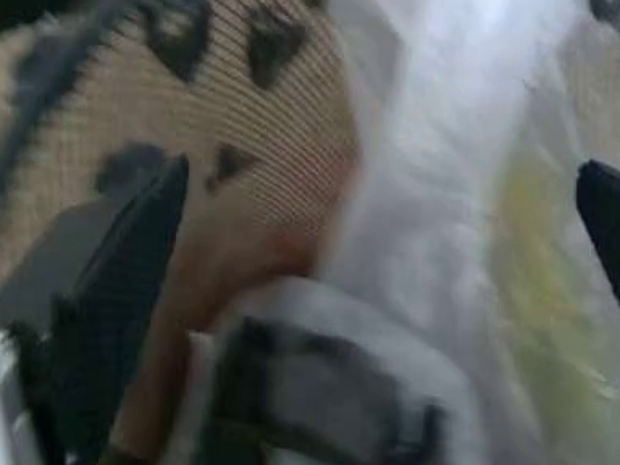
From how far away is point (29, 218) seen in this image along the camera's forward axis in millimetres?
392

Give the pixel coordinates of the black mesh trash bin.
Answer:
[239, 133]

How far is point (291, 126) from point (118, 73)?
0.14 meters

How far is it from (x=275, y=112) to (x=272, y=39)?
56mm

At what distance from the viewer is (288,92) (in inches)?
17.78

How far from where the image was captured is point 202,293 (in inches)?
15.51

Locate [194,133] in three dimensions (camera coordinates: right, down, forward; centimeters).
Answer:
(-9.3, -6.1, 42.9)

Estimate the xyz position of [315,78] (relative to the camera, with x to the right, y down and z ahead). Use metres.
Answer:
(0.006, -0.102, 0.459)

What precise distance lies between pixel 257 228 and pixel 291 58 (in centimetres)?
12.4

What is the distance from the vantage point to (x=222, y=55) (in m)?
0.45

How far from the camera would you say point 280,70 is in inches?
17.96

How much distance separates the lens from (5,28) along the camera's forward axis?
424mm

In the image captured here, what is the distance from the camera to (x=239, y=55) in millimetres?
456

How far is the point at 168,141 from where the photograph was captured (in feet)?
1.39
